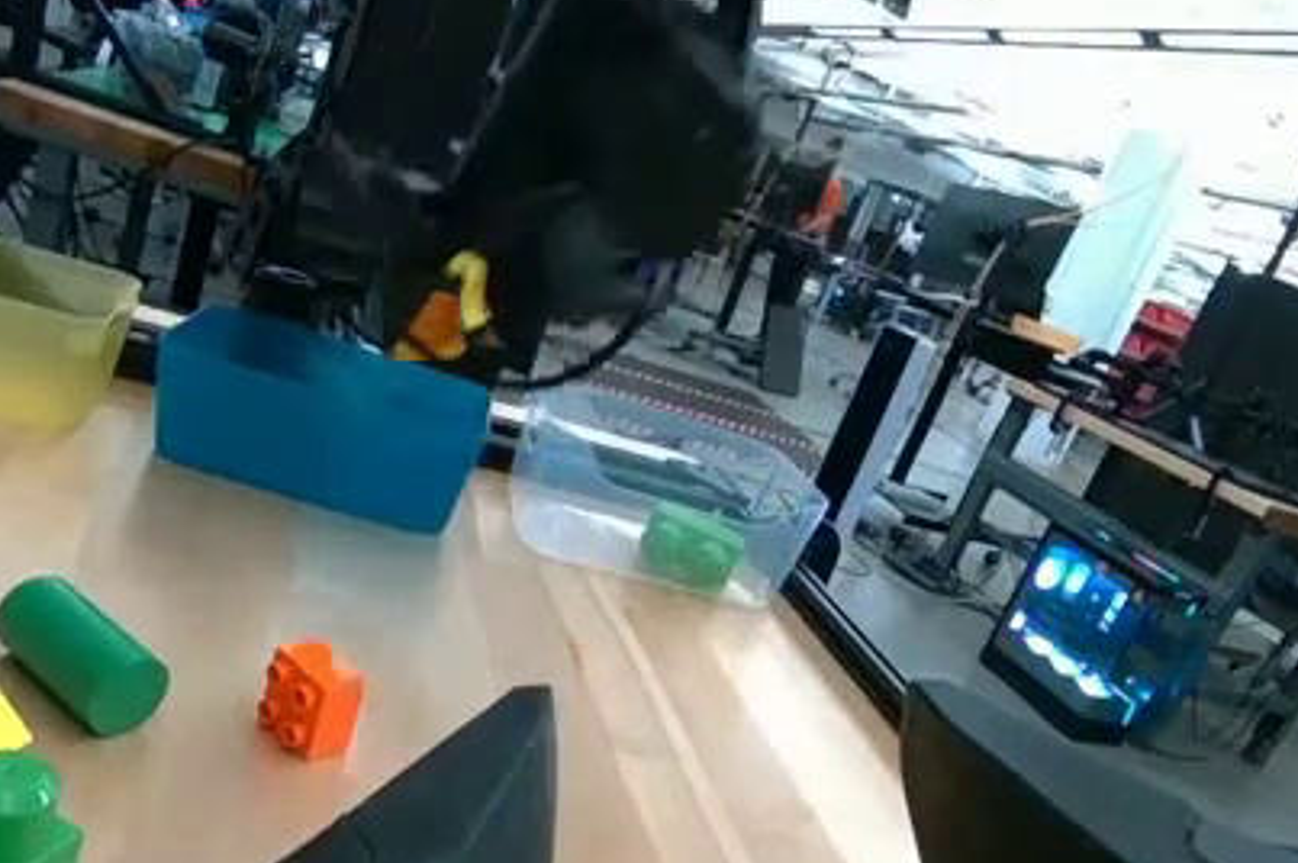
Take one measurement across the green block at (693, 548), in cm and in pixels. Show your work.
Real span ≈ 6.4 cm
Opposite edges: (645, 529), (734, 565)
Span in pixels = √((734 − 645)² + (565 − 529)²) = 96 px
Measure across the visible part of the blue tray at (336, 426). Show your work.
Real span ≈ 17.4 cm
Opposite edges: (159, 370), (471, 465)
Span in pixels = √((471 − 159)² + (465 − 370)²) = 326 px
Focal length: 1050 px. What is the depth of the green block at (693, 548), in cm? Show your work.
Distance from the camera = focal length × real span ÷ span in pixels = 1050 × 6.4 ÷ 96 = 70.0 cm
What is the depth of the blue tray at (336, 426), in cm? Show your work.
Distance from the camera = focal length × real span ÷ span in pixels = 1050 × 17.4 ÷ 326 = 56.0 cm
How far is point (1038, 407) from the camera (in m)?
3.894
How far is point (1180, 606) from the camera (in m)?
3.173
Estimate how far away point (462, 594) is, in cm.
55.7
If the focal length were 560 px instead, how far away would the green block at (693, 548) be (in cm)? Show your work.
Distance from the camera = focal length × real span ÷ span in pixels = 560 × 6.4 ÷ 96 = 37.3 cm
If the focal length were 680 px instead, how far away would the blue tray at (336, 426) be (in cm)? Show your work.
Distance from the camera = focal length × real span ÷ span in pixels = 680 × 17.4 ÷ 326 = 36.3 cm
